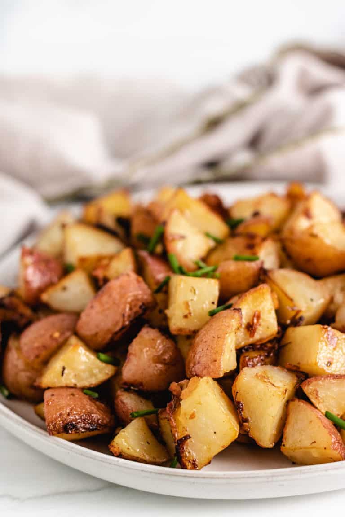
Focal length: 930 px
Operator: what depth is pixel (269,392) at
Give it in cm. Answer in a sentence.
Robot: Pixel (269,392) sits 35.1cm from the camera.
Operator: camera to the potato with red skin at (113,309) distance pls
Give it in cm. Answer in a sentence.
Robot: From where the picture was taken, the potato with red skin at (113,309) is about 39.2cm away.
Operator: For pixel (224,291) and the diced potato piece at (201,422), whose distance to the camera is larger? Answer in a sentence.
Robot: Between the diced potato piece at (201,422) and pixel (224,291), the one that lies farther from the camera is pixel (224,291).
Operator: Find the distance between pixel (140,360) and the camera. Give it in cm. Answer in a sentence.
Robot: The picture puts pixel (140,360) at a depth of 37.3cm.
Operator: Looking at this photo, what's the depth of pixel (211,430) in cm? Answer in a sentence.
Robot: Judging by eye, pixel (211,430) is 34.4cm from the camera.
